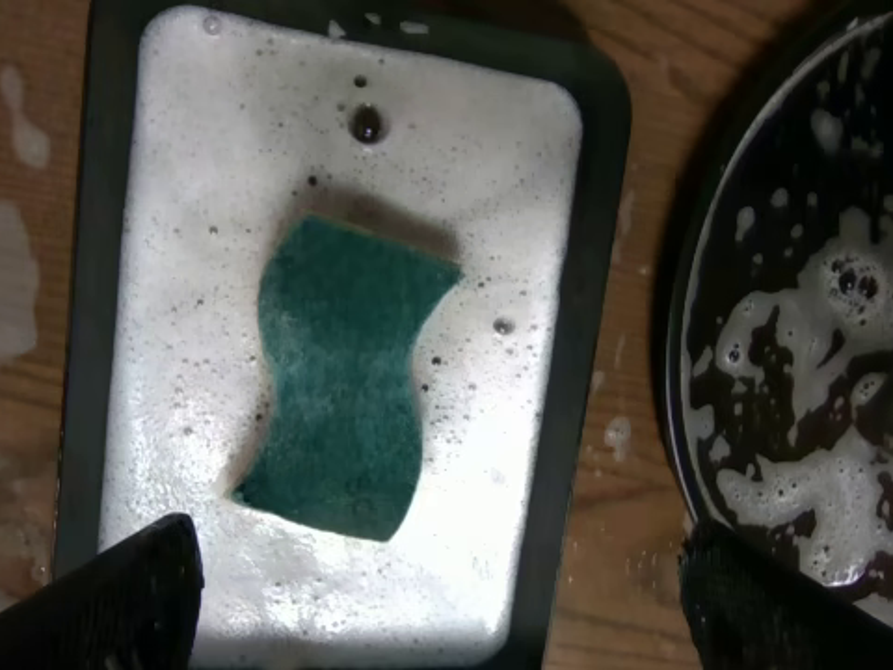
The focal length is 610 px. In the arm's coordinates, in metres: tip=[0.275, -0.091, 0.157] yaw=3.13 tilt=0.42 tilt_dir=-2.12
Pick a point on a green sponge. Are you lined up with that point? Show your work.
Green sponge: at (350, 373)
Where the gripper would land: (357, 388)
Error right in the image ≈ -0.002 m
Error up in the image ≈ 0.006 m
Image right, in the arm's axes = (cos(yaw), sin(yaw)) = (cos(3.13), sin(3.13)) = (-1.000, 0.012)
Image up, in the arm's axes = (-sin(yaw), cos(yaw)) = (-0.012, -1.000)
Move = error right × image right + error up × image up = -0.002 × (-1.000, 0.012) + 0.006 × (-0.012, -1.000) = (0.002, -0.006) m
Target = tip + move = (0.275, -0.091) + (0.002, -0.006) = (0.277, -0.097) m
Distance to move = √(0.002² + (-0.006)²) = 0.006 m
Lined up (within 0.02 m)? 0.006 < 0.02, so yes
